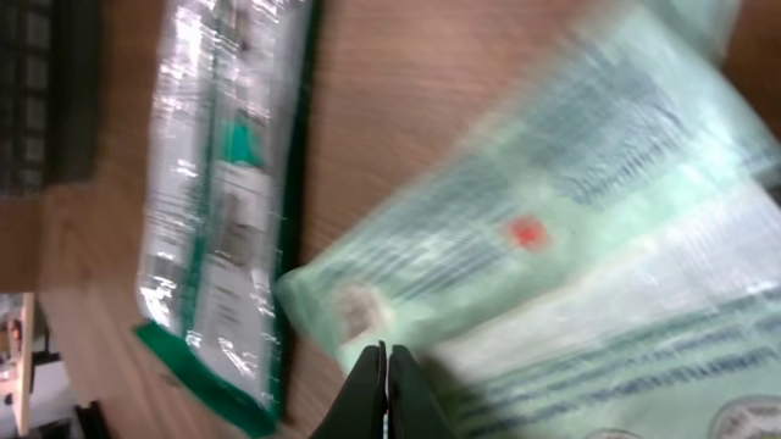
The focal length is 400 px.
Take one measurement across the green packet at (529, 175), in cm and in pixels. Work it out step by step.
Actual size ≈ 15.8 cm
Edges: (284, 306), (720, 75)
Size in the image = sqrt((720 - 284)^2 + (306 - 75)^2) = 493 px
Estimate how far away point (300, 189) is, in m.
0.168
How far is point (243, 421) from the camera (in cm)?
18.3
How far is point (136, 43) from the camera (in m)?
0.318
